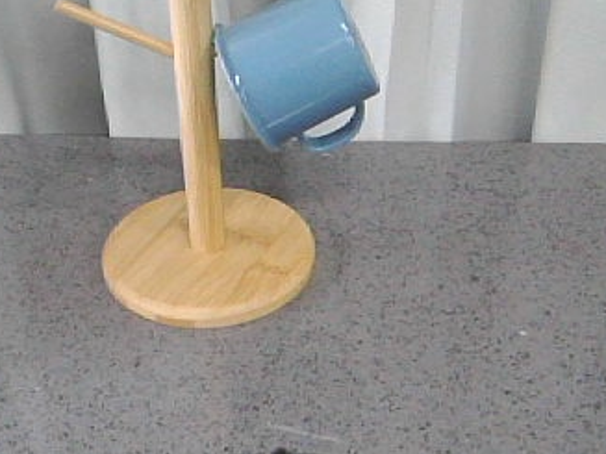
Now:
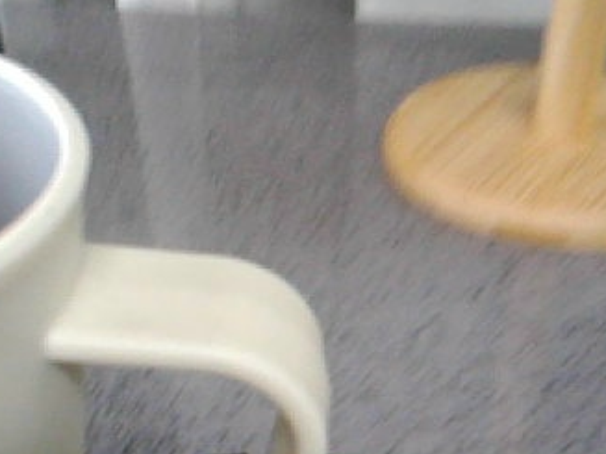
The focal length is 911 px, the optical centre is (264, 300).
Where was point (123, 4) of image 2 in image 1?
out of view
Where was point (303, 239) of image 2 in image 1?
[44, 334]
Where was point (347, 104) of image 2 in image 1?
[86, 222]
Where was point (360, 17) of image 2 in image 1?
[108, 136]
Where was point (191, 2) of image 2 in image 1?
out of view
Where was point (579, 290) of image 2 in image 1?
[194, 356]
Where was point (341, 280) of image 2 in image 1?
[63, 361]
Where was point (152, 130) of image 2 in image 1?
out of view
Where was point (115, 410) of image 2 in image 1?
out of view
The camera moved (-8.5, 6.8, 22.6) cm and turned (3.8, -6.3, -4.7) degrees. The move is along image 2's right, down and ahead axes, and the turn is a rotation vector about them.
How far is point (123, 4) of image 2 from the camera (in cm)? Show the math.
In image 1: out of view, so can't triangulate
Estimated depth: about 52.3 cm
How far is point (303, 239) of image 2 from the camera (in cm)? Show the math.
In image 1: (44, 334)
Lens distortion: small
Corrected for the turn = (44, 334) rotated by (-3.8, 6.3, 4.7) degrees = (142, 380)
Shift in x = 142 - 303 = -161 px
Pixels from centre = 142 - 264 = -122 px
Depth = (focal length * move right - pixels from centre * move ahead) / shift = (911 * (-8.5) - (-122) * 22.6) / (-161) = (-7743.5 - (-2757.2)) / (-161) = -4986.3 / (-161) = 31.0 cm
